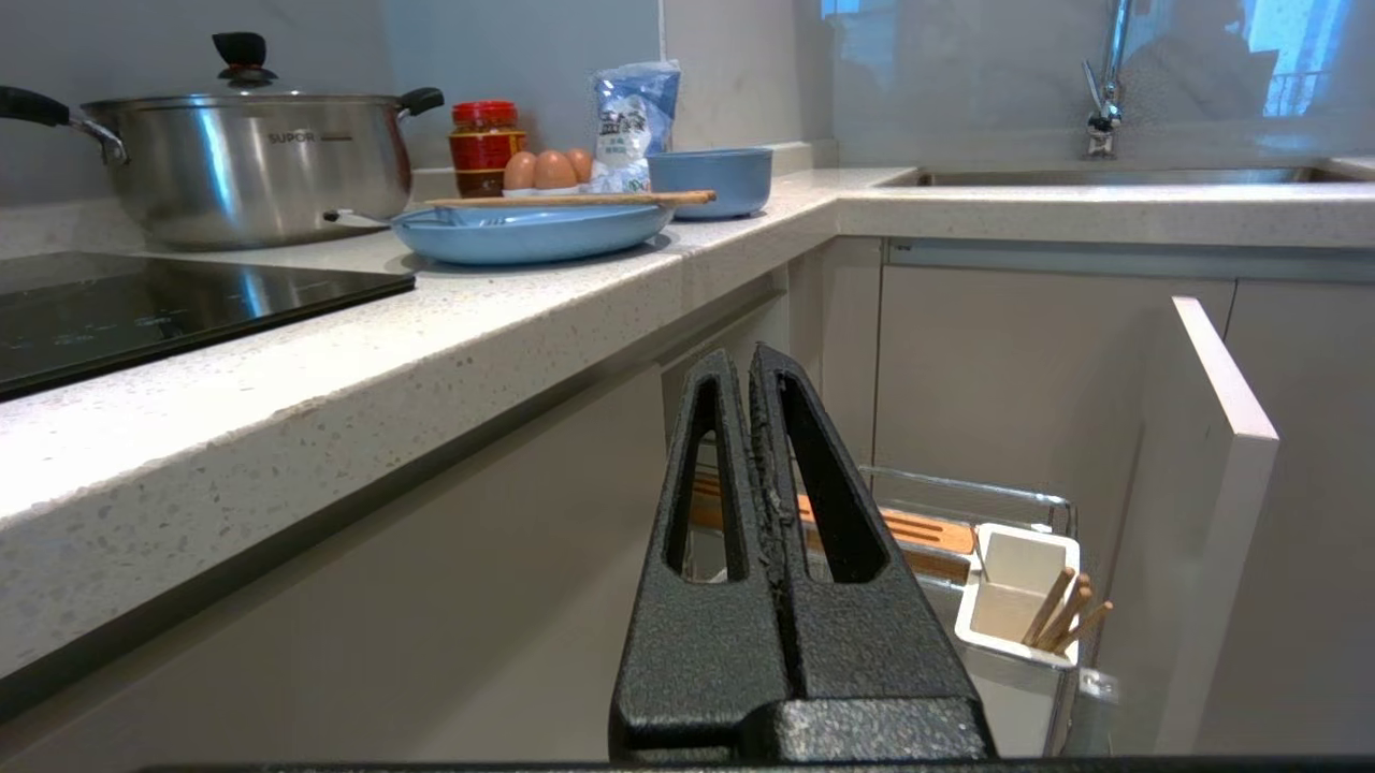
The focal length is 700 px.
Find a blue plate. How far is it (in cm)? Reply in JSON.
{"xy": [527, 234], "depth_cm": 41.8}
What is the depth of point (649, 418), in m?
0.50
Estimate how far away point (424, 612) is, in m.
0.33
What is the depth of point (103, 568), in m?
0.19
